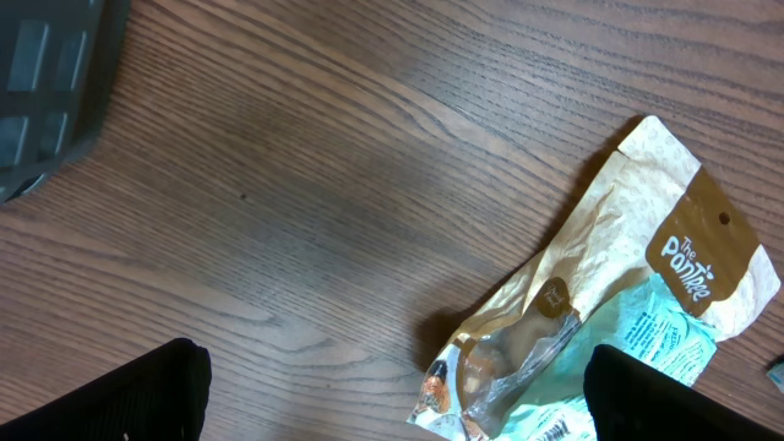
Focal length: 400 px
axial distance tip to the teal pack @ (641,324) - 8.5 cm
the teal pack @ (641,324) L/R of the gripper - Right
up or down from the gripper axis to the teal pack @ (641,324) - Down
